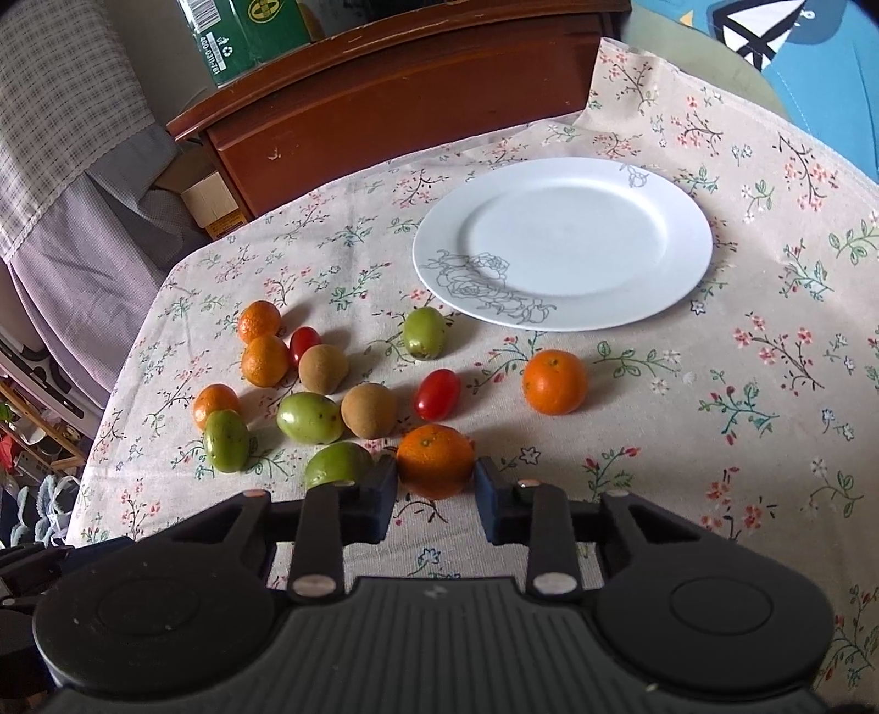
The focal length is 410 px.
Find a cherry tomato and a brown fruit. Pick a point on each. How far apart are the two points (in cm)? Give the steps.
Cherry tomato: at (438, 395), depth ≈ 19.4 cm
Brown fruit: at (367, 405), depth ≈ 19.3 cm
Difference across the image ≈ 3.4 cm
Depth difference = 19.4 - 19.3 = 0.1 cm
Straight-line distance = √(difference across the image² + depth difference²) = √(3.4² + 0.1²) = 3.4 cm
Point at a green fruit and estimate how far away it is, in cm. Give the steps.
Pixel: (309, 417)
Edge pixels: (307, 443), (314, 393)
Apparent span = √((314 - 307)² + (443 - 393)²) = 50 px
Real span ≈ 2.6 cm
Depth = focal length × real span / apparent span = 410 × 2.6 / 50 = 21.3 cm
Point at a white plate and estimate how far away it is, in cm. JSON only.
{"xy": [572, 244], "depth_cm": 25.4}
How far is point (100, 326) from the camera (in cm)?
51.4
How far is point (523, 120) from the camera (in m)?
0.374
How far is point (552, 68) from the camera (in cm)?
32.6
